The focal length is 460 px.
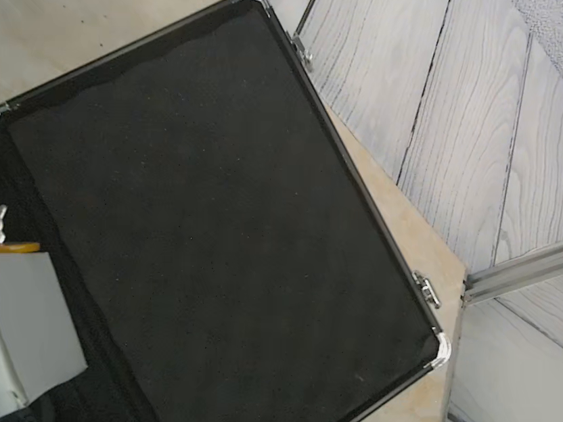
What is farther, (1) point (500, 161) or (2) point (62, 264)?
(1) point (500, 161)

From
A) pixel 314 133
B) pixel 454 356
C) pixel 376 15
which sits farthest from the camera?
pixel 454 356

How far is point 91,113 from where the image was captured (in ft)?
0.987

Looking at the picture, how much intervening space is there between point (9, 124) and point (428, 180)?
0.468 meters

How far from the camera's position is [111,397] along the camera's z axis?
0.992 ft

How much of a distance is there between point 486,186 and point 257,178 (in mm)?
401

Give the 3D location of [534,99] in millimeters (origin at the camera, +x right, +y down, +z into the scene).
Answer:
(304, -124, 494)

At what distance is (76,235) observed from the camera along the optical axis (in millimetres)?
298

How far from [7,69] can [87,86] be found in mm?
103

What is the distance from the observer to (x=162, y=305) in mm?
295

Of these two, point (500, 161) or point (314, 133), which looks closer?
point (314, 133)

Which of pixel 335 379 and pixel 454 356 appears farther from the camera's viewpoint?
pixel 454 356

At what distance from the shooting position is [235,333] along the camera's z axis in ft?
0.967

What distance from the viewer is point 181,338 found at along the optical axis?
0.970ft

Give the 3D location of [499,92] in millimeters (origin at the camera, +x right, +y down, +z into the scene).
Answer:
(263, -132, 504)

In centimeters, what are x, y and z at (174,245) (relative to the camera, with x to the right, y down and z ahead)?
(-6.1, 1.9, 29.4)

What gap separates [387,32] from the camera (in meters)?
0.515

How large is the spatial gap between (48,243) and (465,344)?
1.755 feet

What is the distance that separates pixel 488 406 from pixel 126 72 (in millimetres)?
524

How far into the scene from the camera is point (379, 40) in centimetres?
52.2

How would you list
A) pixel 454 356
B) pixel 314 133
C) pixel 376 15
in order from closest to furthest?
pixel 314 133
pixel 376 15
pixel 454 356

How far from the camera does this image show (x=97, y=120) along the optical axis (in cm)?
30.0

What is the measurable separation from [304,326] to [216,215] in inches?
3.37
